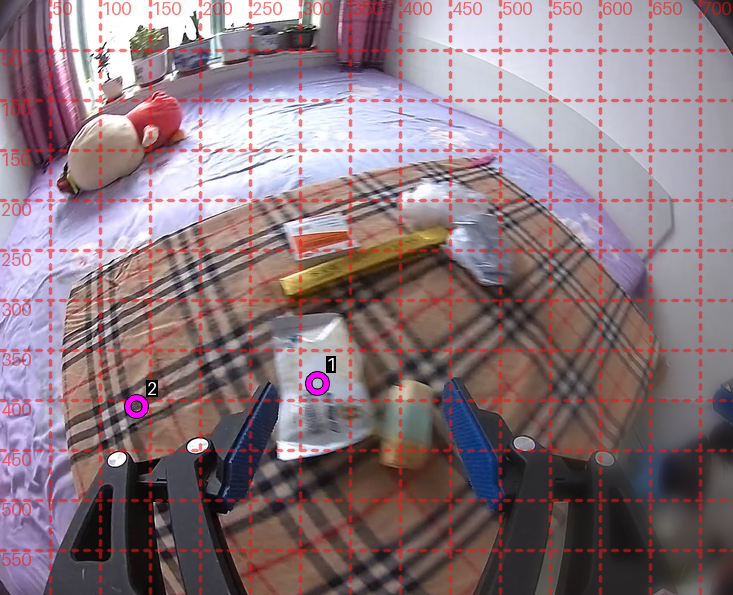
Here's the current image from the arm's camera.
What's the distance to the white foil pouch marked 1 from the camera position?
6.5 in
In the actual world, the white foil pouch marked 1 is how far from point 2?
5.3 in
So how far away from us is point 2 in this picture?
5.9 in
